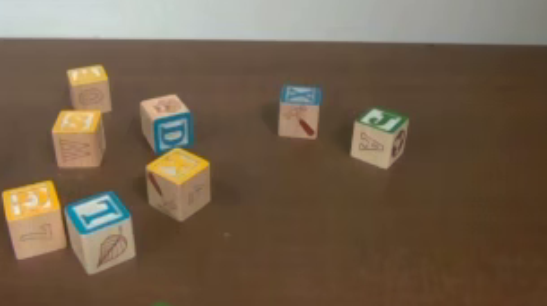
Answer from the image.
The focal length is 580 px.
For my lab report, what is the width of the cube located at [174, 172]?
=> Approx. 3.9 cm.
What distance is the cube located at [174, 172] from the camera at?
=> Approx. 36.6 cm.
